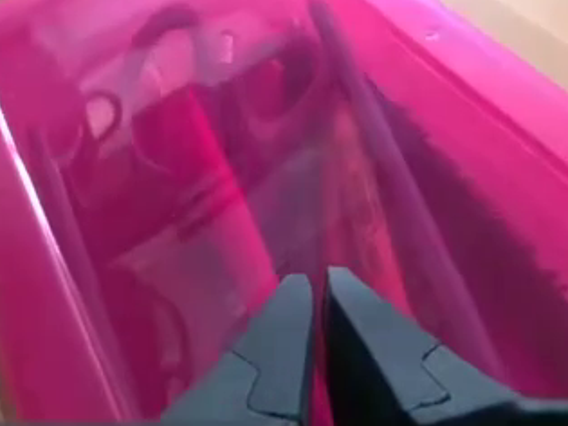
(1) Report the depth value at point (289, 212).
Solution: 176 mm
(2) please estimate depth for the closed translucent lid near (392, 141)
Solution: 185 mm
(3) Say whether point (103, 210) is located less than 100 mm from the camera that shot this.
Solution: no
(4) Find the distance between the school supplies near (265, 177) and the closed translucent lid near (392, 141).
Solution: 41 mm
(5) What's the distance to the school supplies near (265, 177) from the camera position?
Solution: 183 mm
